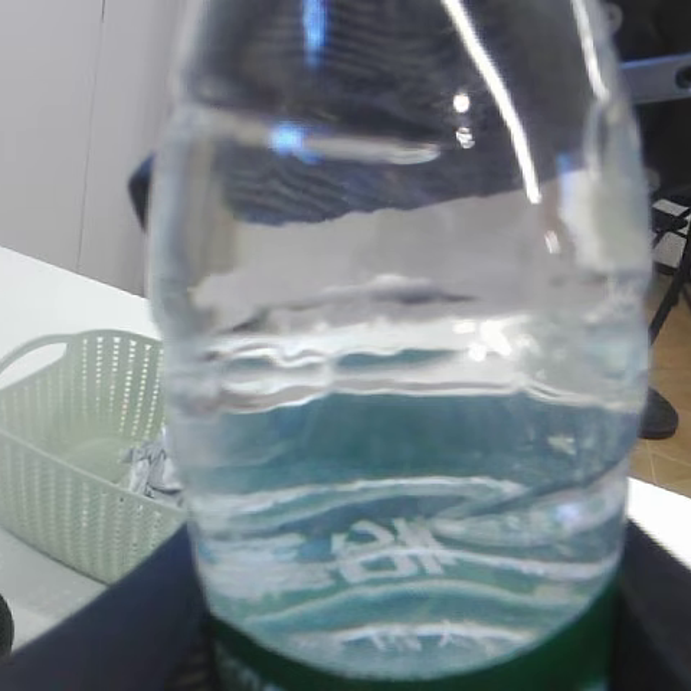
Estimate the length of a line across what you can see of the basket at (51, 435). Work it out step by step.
Physical span ≈ 18.0 cm
Opposite edges: (57, 336), (90, 576)
Span in pixels = √((90 − 57)² + (576 − 336)²) = 242 px
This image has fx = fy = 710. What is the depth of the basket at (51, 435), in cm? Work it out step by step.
Distance = focal length × physical span / span in pixels = 710 × 18.0 / 242 = 52.8 cm
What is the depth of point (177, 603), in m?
0.08
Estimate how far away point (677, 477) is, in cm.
239.7
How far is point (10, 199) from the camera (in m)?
1.40
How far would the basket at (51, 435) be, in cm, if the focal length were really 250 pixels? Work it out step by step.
Distance = focal length × physical span / span in pixels = 250 × 18.0 / 242 = 18.6 cm
